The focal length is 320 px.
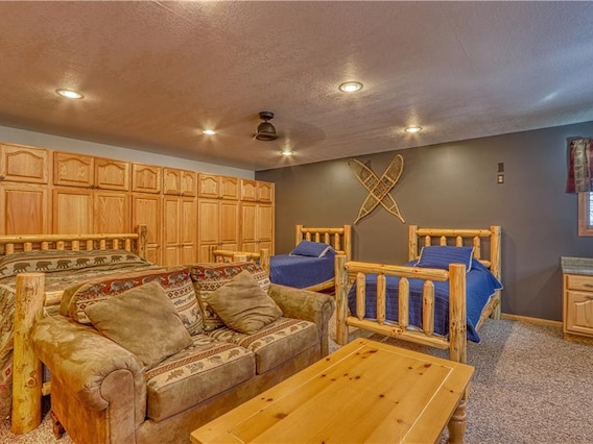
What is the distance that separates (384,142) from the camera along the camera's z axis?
4.10m

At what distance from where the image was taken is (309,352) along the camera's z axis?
89.9 inches

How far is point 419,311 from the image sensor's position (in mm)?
2538

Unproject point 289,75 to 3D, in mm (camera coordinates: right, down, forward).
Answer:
(-45, -1036, 2274)

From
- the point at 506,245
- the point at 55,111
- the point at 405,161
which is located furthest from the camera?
the point at 405,161

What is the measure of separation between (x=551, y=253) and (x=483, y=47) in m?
2.71

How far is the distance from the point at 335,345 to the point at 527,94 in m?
2.69

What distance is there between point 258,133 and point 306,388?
226cm

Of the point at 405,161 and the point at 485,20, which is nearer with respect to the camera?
the point at 485,20

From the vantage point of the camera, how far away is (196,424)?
63.8 inches

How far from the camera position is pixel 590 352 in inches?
108

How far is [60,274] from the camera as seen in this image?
2950mm

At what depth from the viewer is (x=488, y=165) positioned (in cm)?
383

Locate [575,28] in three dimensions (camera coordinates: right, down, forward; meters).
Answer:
(1.50, -1.04, 1.68)

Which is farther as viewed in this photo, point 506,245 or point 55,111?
point 506,245

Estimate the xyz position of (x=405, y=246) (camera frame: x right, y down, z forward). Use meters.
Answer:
(1.53, 0.34, 4.45)

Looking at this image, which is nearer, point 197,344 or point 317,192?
point 197,344

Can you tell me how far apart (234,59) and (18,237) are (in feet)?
8.81

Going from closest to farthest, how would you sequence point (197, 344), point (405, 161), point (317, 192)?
point (197, 344), point (405, 161), point (317, 192)

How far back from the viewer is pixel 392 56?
199cm

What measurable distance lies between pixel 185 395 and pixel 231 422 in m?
0.45

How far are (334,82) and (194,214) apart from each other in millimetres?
3005

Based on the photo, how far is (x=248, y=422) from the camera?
3.97 ft
